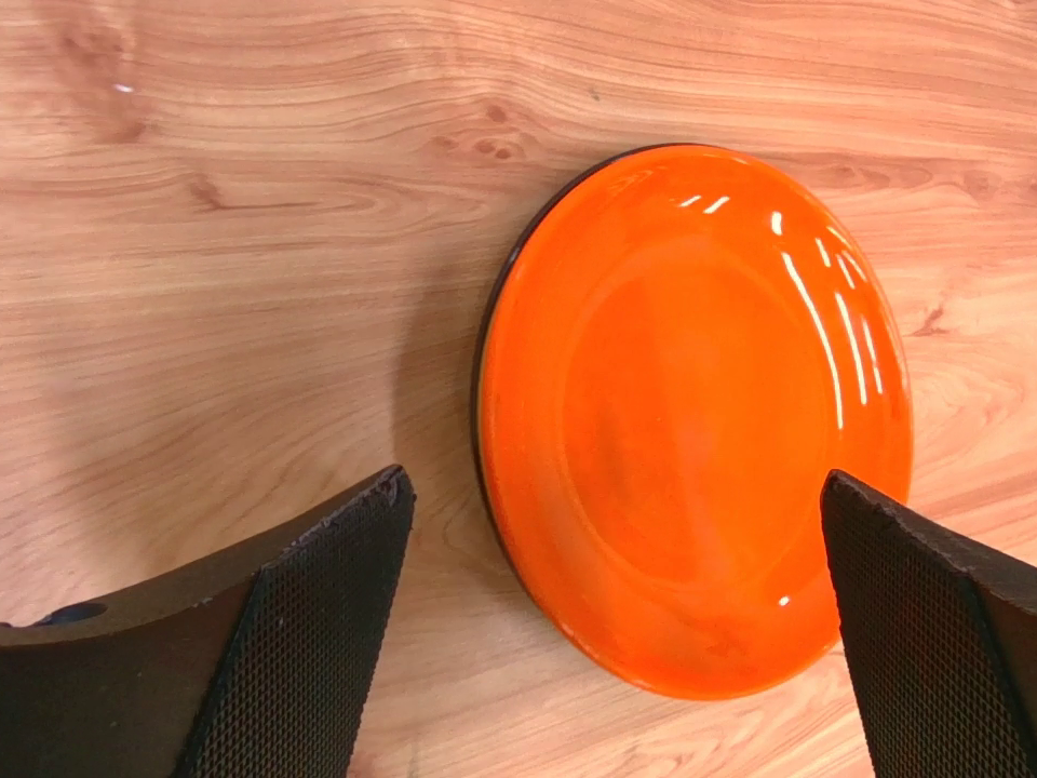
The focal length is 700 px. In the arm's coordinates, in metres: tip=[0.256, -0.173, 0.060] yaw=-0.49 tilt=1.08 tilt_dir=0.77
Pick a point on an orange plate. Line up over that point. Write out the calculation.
Orange plate: pixel (696, 421)
Going straight down, the gripper lands at: (551, 483)
Offset right in the image ≈ 0.050 m
Offset up in the image ≈ 0.019 m
Image right, in the arm's axes = (cos(yaw), sin(yaw)) = (cos(-0.49), sin(-0.49)) = (0.882, -0.471)
Image up, in the arm's axes = (-sin(yaw), cos(yaw)) = (0.471, 0.882)
Move = offset right * image right + offset up * image up = 0.050 * (0.882, -0.471) + 0.019 * (0.471, 0.882) = (0.053, -0.007) m
Target = tip + move = (0.256, -0.173) + (0.053, -0.007) = (0.309, -0.180) m
Length of the move = sqrt(0.053^2 + (-0.007)^2) = 0.053 m
Lined up to begin with (within 0.02 m)? 0.053 >= 0.02, so no
